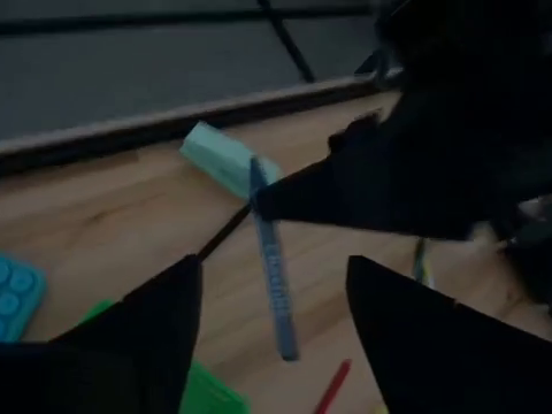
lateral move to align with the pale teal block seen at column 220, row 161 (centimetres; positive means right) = -4
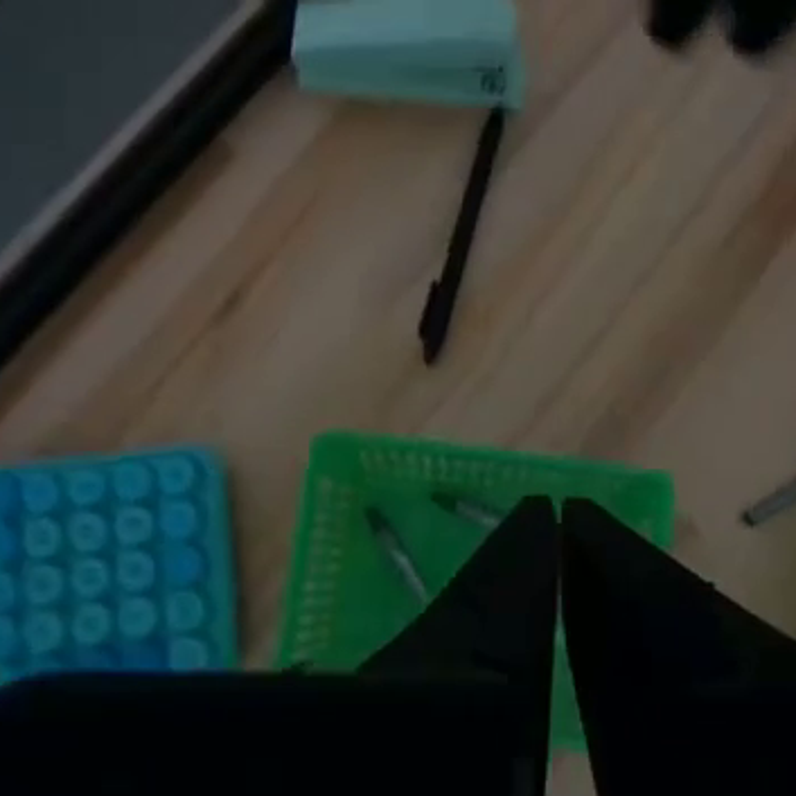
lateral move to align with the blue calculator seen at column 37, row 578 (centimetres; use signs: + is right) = -21
